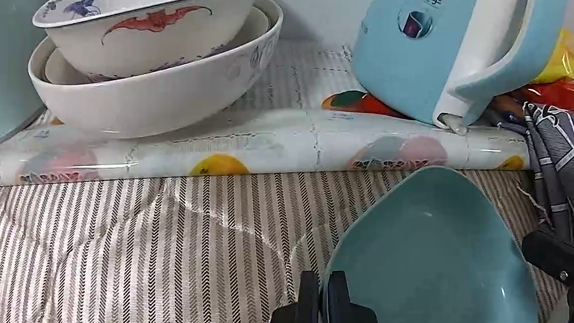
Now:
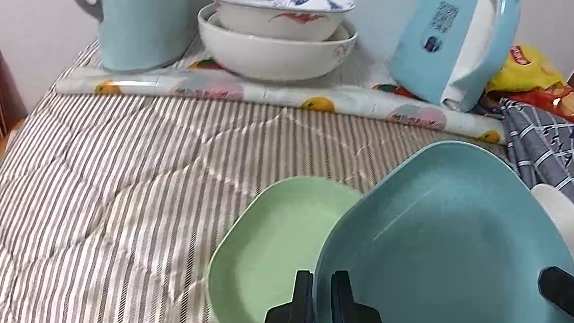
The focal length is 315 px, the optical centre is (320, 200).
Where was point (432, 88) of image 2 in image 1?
[420, 98]
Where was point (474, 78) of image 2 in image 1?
[494, 80]
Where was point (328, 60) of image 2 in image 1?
[224, 86]
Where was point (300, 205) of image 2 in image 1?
out of view
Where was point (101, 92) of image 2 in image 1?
out of view
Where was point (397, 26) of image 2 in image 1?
out of view
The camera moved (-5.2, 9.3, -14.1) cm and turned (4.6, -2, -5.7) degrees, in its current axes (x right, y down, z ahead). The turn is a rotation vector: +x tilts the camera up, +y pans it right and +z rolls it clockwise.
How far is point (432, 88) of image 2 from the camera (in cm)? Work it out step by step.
Same point in image 1: (420, 98)
Lens distortion: too large to triangulate
Depth ~ 38.1 cm
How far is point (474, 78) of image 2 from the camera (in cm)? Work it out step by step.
Same point in image 1: (494, 80)
Lens distortion: too large to triangulate
Depth ~ 31.7 cm
